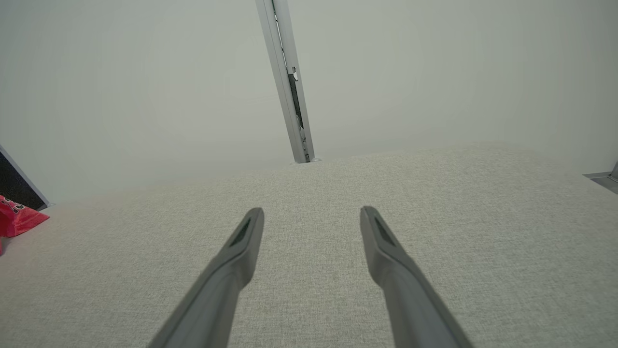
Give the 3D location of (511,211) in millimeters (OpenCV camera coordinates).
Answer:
(216, 19, 246)

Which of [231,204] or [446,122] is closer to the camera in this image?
[231,204]

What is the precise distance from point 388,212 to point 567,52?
702 millimetres

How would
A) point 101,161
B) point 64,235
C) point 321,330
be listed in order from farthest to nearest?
point 101,161, point 64,235, point 321,330

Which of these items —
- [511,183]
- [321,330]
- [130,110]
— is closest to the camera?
[321,330]

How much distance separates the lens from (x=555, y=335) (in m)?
0.149

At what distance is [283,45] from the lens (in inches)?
23.13

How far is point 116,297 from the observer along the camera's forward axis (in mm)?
231

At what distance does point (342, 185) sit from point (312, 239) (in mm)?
114

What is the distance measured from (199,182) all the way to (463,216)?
423mm

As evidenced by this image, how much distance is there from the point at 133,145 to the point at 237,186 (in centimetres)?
56.6

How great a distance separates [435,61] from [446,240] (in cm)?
54.1

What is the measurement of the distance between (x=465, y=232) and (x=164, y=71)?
75.5 cm

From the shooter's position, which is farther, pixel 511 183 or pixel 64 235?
pixel 64 235

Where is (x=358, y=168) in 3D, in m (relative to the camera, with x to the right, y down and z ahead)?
(0.082, -0.040, 0.387)

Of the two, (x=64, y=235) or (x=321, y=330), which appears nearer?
(x=321, y=330)

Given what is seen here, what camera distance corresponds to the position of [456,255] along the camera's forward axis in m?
0.211

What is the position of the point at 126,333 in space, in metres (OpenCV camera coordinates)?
(-0.156, 0.121, 0.198)

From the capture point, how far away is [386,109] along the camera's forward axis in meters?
0.650

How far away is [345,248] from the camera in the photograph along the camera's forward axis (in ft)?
0.776

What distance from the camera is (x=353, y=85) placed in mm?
624

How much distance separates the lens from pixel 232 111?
2.204 feet

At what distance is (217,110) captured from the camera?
2.204 ft
